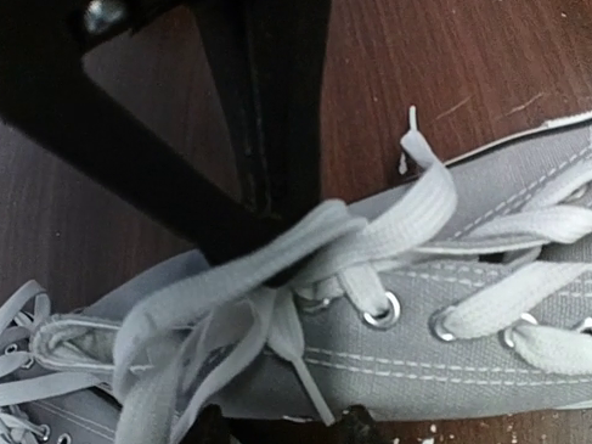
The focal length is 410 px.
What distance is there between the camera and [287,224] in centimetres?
8.1

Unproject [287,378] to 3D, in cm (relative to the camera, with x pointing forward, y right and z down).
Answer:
(9.4, -0.2, 3.8)

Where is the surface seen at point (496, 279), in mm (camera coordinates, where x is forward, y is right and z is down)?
(78, 42, 12)

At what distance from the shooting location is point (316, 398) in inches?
3.58

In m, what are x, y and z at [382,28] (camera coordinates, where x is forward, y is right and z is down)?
(0.176, 0.042, -0.091)

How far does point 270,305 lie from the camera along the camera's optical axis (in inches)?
3.44

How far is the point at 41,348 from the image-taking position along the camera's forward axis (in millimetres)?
109

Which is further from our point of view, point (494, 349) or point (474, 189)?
point (474, 189)

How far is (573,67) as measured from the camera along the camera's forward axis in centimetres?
13.2

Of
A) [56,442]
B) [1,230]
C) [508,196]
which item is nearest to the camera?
[508,196]

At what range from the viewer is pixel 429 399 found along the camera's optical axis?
0.277 ft

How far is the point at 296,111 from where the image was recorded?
0.071 metres

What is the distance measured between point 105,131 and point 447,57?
0.154m

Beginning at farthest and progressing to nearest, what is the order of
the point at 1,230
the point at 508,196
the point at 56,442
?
1. the point at 1,230
2. the point at 56,442
3. the point at 508,196

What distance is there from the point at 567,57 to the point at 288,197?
141mm

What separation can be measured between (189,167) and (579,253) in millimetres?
85

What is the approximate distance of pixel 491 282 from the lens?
7.8 centimetres

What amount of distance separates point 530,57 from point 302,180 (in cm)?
13.0

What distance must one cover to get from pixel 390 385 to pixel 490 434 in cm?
6.3

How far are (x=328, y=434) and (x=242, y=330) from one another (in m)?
0.080

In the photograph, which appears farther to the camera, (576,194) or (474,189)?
(474,189)

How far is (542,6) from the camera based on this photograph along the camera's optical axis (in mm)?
143
